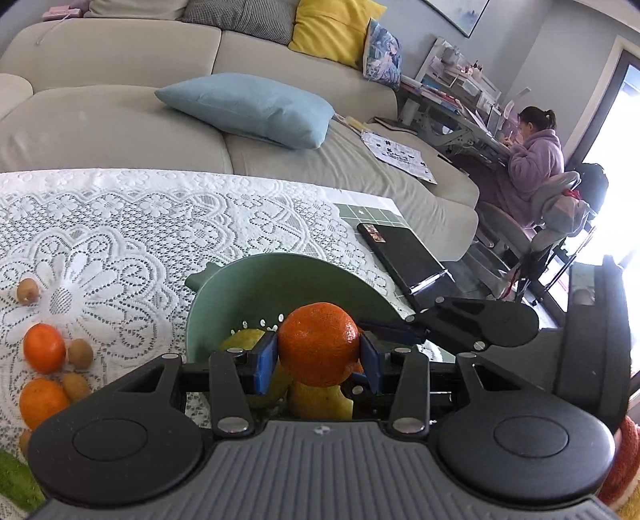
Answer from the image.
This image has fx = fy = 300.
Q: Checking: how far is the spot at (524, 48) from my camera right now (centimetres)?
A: 145.9
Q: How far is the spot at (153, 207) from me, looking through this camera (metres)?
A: 0.373
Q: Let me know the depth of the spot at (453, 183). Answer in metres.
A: 1.082
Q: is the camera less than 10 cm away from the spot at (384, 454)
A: yep
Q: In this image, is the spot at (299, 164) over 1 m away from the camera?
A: nope
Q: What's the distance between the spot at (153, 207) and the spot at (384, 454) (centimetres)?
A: 42.8
